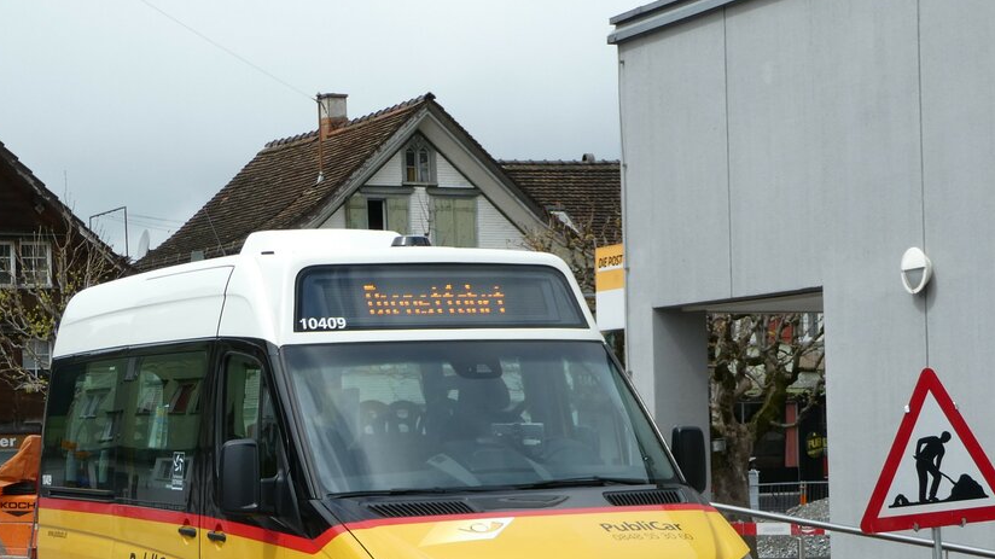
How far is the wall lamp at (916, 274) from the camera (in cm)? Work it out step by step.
Endpoints: (916, 246), (916, 296)
True span ≈ 32.7 cm
Span in pixels = 296 − 246 = 50 px
Focal length ≈ 2010 px
Distance from the camera = focal length × true span ÷ span in pixels = 2010 × 32.7 ÷ 50 = 1314.5 cm
